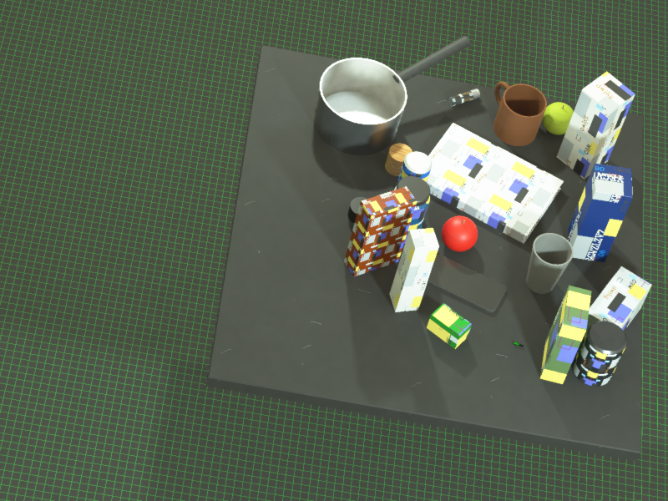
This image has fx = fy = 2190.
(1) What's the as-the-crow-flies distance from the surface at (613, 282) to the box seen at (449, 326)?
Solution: 0.33 meters.
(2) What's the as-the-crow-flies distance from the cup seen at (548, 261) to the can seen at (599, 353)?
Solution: 0.27 meters.
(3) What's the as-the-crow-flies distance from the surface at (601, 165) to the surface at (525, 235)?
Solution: 0.21 meters.
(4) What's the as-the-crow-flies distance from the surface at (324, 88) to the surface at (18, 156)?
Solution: 1.04 meters.
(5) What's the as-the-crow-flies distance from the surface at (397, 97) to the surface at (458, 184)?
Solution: 0.22 meters.
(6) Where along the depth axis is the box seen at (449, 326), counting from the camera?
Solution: 3.94 meters.
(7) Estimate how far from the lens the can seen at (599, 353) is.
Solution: 3.89 meters.
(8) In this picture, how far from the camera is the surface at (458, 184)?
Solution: 4.18 meters.
